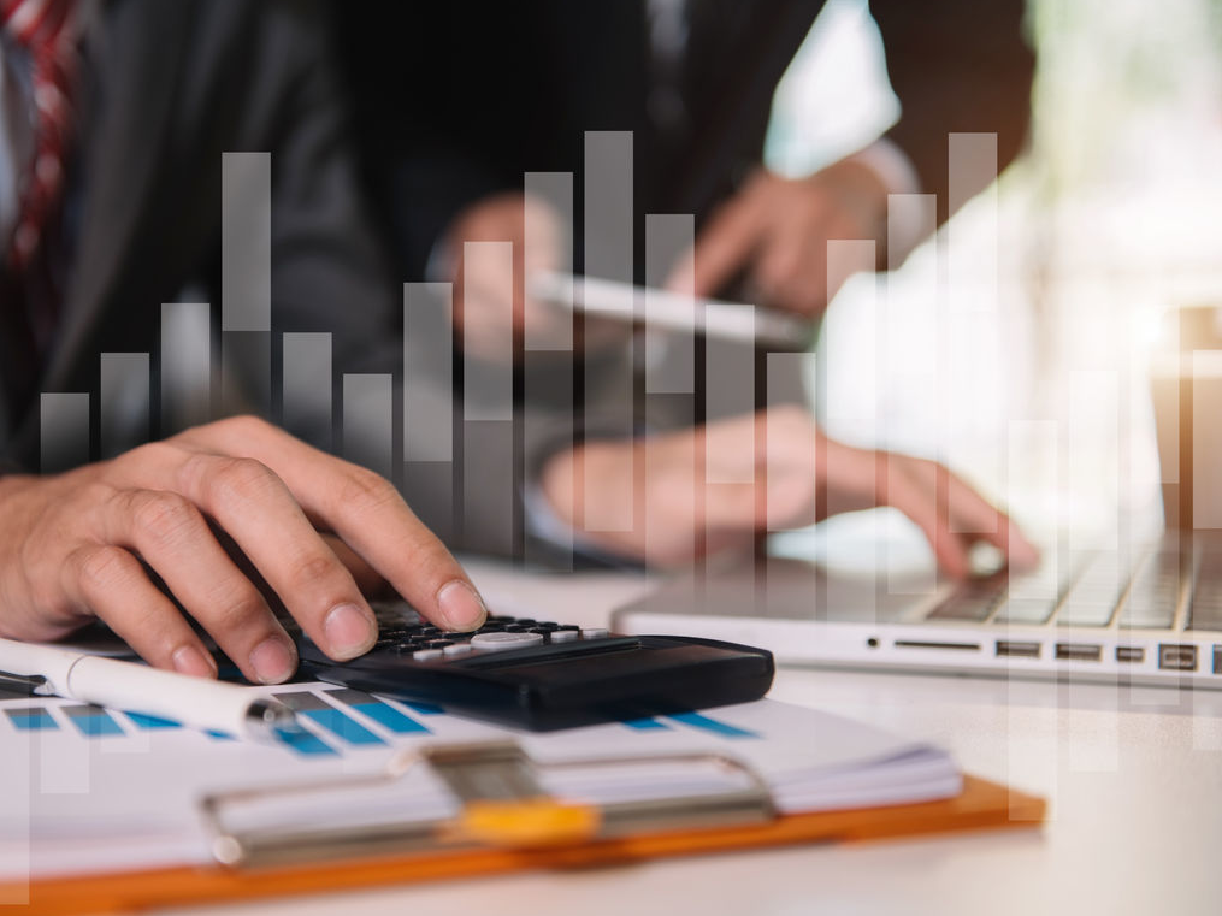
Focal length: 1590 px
> Measure pixel (644, 697) to the black calculator at pixel (548, 671), straight line.
0.027m
> closer to camera: the white pen at pixel (120, 684) or the metal clip on folder at pixel (484, 810)?
The metal clip on folder
> Tell me the distance between the camera and the printed chart document.
0.366m
> what depth is the black calculator at
0.422m
> Is it pixel (916, 667) or pixel (800, 803) that's farther from the camera?
Pixel (916, 667)
